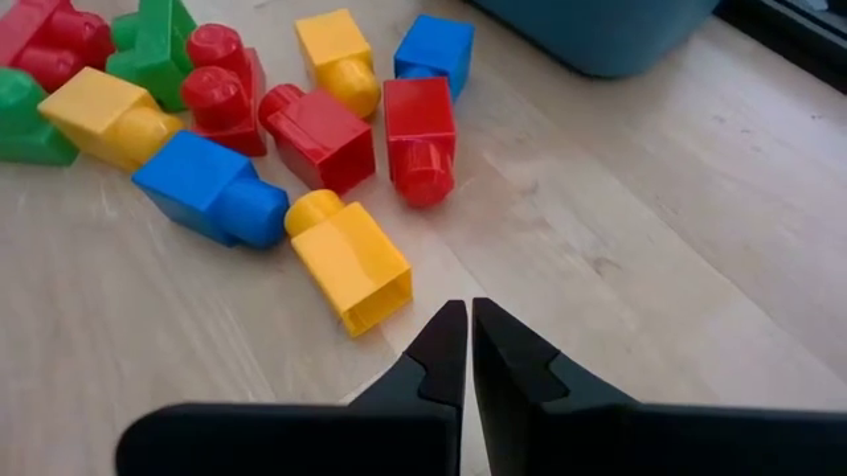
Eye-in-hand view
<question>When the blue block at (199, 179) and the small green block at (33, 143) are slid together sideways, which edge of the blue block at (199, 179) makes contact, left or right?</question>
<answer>left</answer>
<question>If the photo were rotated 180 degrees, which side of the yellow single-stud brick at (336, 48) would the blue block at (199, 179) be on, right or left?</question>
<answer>right</answer>
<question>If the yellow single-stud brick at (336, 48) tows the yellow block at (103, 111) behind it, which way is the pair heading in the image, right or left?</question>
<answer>right</answer>
